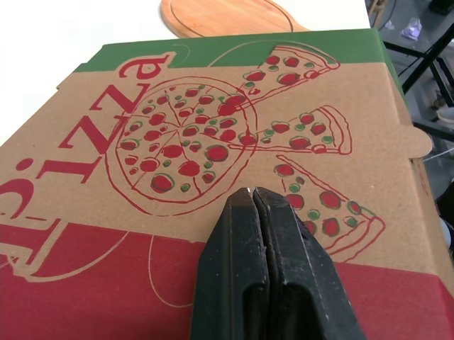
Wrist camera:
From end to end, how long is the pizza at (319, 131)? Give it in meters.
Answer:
0.035 m.
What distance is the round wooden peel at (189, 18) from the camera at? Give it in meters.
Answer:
0.361 m.
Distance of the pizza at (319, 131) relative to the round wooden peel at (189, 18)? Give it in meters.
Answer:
0.312 m.
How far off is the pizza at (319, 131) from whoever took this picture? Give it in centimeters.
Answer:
12.3 cm.
